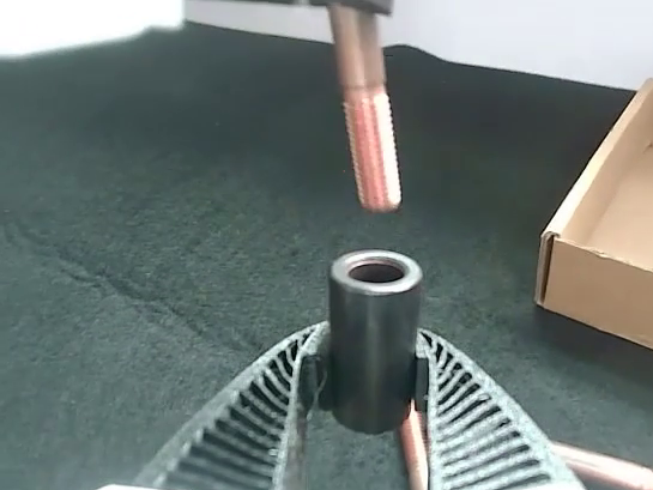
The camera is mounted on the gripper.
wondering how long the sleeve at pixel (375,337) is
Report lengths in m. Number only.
0.040
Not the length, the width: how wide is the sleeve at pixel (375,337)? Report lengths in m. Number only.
0.018
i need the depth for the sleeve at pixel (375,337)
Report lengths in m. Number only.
0.109
